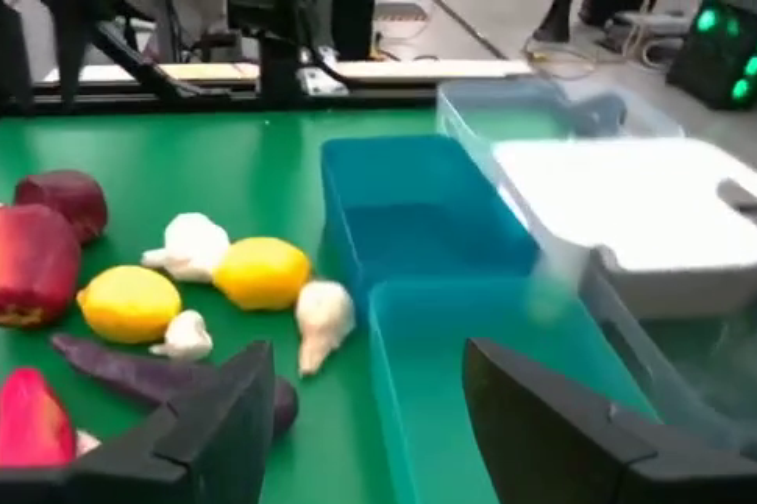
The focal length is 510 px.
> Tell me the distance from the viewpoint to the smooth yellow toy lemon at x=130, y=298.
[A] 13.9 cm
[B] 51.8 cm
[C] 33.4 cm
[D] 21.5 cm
C
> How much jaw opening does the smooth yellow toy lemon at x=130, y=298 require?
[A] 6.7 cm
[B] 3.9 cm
A
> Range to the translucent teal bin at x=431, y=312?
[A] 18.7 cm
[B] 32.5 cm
B
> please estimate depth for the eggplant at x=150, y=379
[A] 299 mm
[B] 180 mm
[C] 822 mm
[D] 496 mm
A
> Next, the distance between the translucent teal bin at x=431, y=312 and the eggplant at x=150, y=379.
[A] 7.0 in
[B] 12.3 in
A
